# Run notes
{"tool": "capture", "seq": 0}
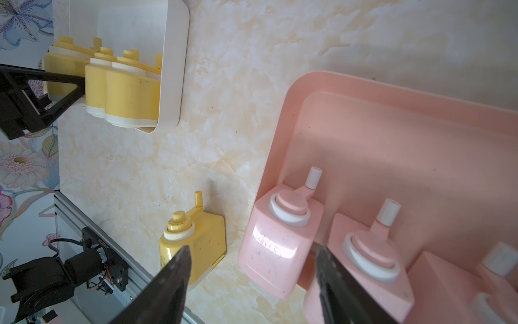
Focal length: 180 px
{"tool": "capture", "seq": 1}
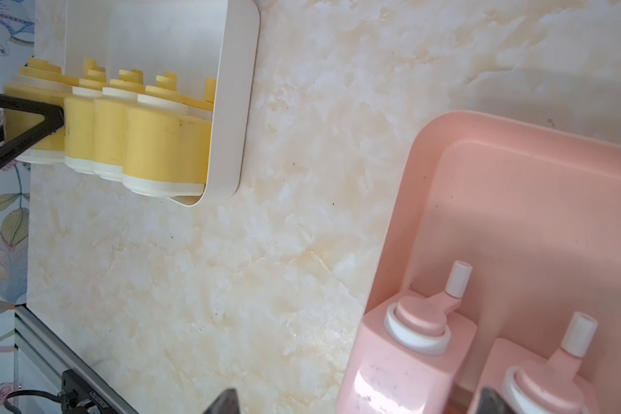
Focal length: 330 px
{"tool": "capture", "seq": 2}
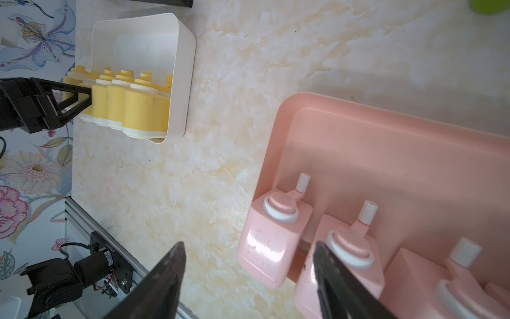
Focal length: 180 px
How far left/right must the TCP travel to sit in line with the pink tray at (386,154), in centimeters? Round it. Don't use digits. right by fourteen centimetres
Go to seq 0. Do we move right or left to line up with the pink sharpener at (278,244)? right
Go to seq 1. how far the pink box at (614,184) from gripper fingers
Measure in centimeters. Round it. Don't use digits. eighteen centimetres
